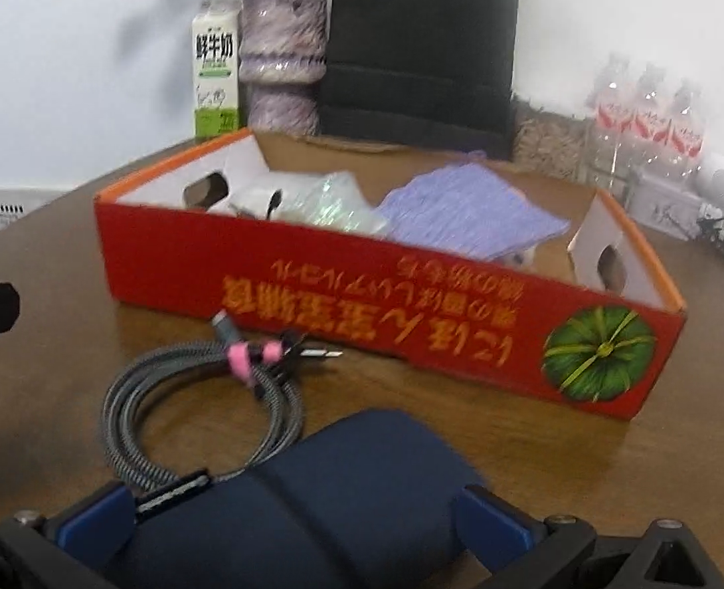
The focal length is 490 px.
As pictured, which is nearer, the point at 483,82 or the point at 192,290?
the point at 192,290

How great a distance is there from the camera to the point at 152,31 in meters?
0.79

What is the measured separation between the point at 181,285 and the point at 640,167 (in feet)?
2.05

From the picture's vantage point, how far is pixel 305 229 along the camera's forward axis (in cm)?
23.4

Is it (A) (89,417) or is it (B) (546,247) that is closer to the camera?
(A) (89,417)

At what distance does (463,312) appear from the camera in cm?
23.6

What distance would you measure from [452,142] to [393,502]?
0.58 m

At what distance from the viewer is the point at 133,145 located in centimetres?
91.0

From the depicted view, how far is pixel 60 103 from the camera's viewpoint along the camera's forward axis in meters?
0.90

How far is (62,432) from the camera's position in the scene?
19.6cm

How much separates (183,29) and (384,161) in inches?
23.79

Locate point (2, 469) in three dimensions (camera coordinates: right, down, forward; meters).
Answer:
(-0.162, 0.074, 0.170)

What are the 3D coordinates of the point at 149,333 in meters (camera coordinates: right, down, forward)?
(-0.124, 0.021, 0.271)

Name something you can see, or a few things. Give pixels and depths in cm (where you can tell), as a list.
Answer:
- coiled grey braided cable [190, 409]
- dark blue pouch [323, 509]: 14.4 cm
- pink band [242, 358]

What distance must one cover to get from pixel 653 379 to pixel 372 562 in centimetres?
18.2

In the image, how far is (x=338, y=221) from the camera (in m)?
0.30

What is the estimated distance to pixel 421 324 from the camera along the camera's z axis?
24.6cm

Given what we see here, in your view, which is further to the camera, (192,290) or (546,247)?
(546,247)
